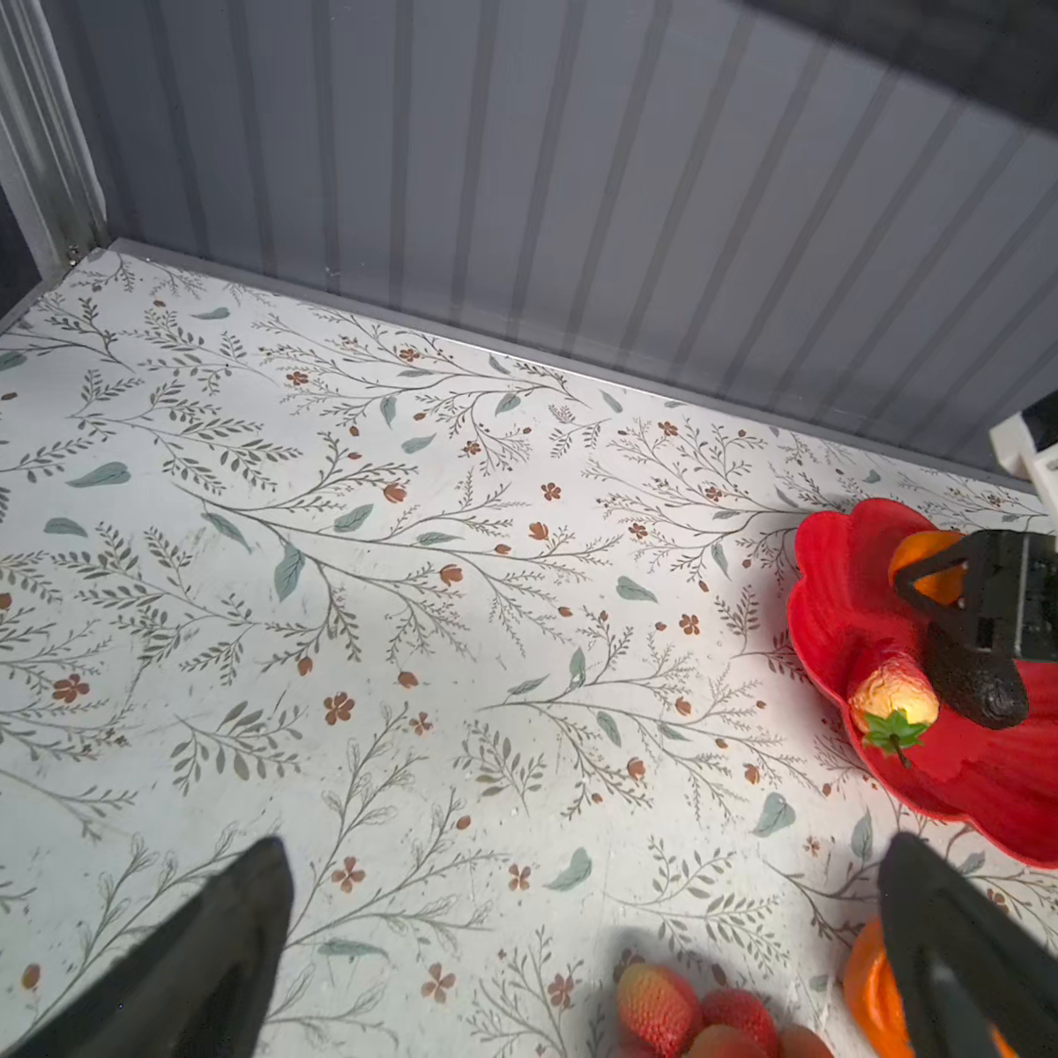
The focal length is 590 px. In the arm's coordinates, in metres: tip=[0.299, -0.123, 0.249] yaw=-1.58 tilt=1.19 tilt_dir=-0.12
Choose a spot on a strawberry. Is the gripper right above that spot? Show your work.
Strawberry: at (733, 1008)
Spot straight below the gripper: (438, 1005)
Error right in the picture: about 0.130 m
Error up in the picture: about -0.002 m
Picture right, in the arm's axes = (cos(yaw), sin(yaw)) = (cos(-1.58), sin(-1.58)) = (-0.009, -1.000)
Picture up, in the arm's axes = (-sin(yaw), cos(yaw)) = (1.000, -0.009)
Move = error right * picture right + error up * picture up = 0.130 * (-0.009, -1.000) + (-0.002) * (1.000, -0.009) = (-0.003, -0.130) m
Target = tip + move = (0.299, -0.123) + (-0.003, -0.130) = (0.296, -0.253) m
Length of the move = sqrt((-0.003)^2 + (-0.130)^2) = 0.130 m
Lined up (within 0.02 m)? 0.130 >= 0.02, so no
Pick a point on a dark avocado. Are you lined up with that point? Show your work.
Dark avocado: at (979, 685)
Spot straight below the gripper: (438, 1005)
Error right in the picture: about 0.340 m
Error up in the picture: about 0.165 m
Picture right, in the arm's axes = (cos(yaw), sin(yaw)) = (cos(-1.58), sin(-1.58)) = (-0.009, -1.000)
Picture up, in the arm's axes = (-sin(yaw), cos(yaw)) = (1.000, -0.009)
Move = error right * picture right + error up * picture up = 0.340 * (-0.009, -1.000) + 0.165 * (1.000, -0.009) = (0.162, -0.341) m
Target = tip + move = (0.299, -0.123) + (0.162, -0.341) = (0.461, -0.464) m
Length of the move = sqrt(0.162^2 + (-0.341)^2) = 0.378 m
Lined up (within 0.02 m)? 0.378 >= 0.02, so no
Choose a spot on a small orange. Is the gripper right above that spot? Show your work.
Small orange: at (944, 585)
Spot straight below the gripper: (438, 1005)
Error right in the picture: about 0.305 m
Error up in the picture: about 0.214 m
Picture right, in the arm's axes = (cos(yaw), sin(yaw)) = (cos(-1.58), sin(-1.58)) = (-0.009, -1.000)
Picture up, in the arm's axes = (-sin(yaw), cos(yaw)) = (1.000, -0.009)
Move = error right * picture right + error up * picture up = 0.305 * (-0.009, -1.000) + 0.214 * (1.000, -0.009) = (0.211, -0.307) m
Target = tip + move = (0.299, -0.123) + (0.211, -0.307) = (0.510, -0.430) m
Length of the move = sqrt(0.211^2 + (-0.307)^2) = 0.373 m
Lined up (within 0.02 m)? 0.373 >= 0.02, so no
